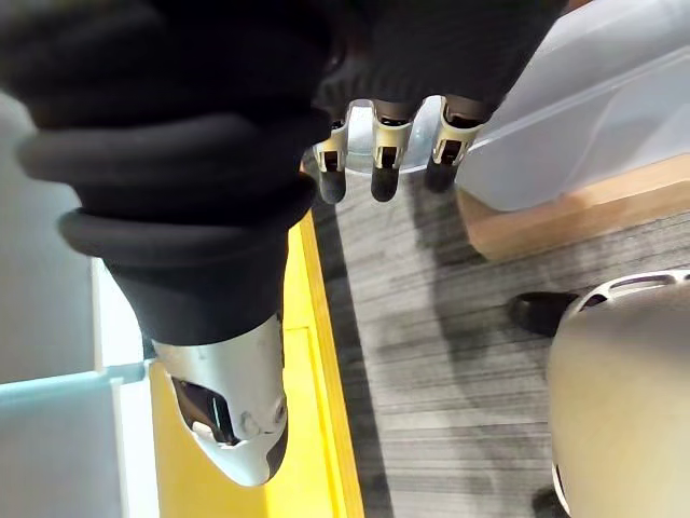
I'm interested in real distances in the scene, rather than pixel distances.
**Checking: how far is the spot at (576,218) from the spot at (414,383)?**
392 mm

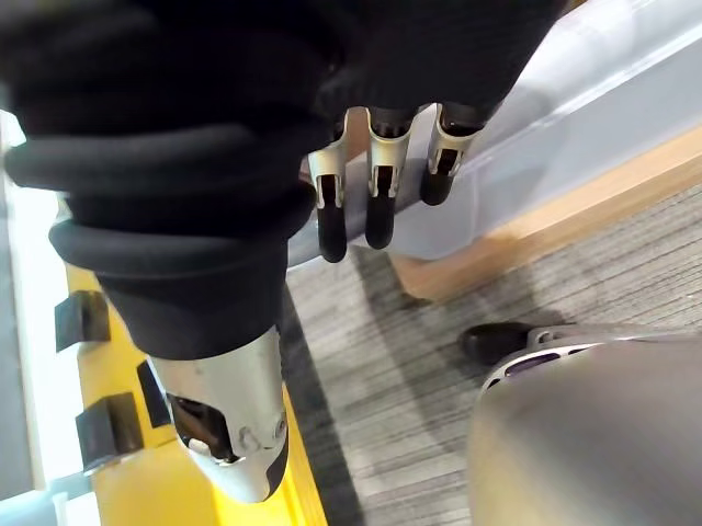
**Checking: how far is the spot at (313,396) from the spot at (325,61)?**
706 mm

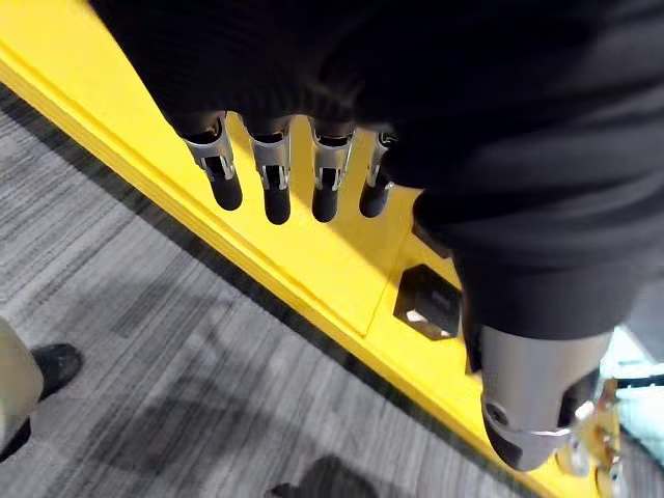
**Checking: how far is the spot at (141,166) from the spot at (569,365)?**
493 mm

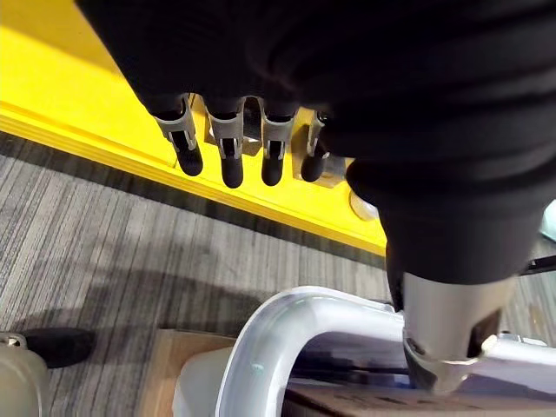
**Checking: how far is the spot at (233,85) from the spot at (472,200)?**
72 mm

